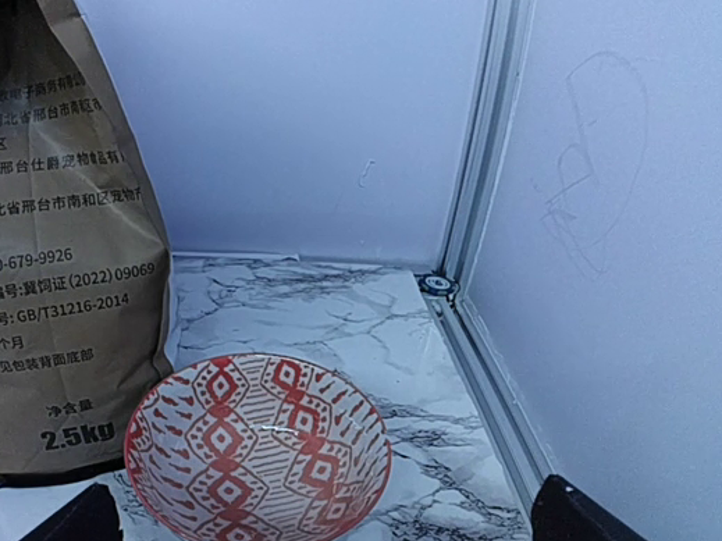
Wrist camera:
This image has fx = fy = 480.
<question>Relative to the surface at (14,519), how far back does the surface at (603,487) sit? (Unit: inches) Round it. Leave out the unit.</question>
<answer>4</answer>
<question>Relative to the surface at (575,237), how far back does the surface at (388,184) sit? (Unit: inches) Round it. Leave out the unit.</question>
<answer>6</answer>
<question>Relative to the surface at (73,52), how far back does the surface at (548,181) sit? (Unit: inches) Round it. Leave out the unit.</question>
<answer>9</answer>
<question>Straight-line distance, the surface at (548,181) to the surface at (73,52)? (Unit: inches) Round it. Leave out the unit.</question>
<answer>14</answer>
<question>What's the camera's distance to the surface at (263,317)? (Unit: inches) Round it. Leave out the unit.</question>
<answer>15</answer>
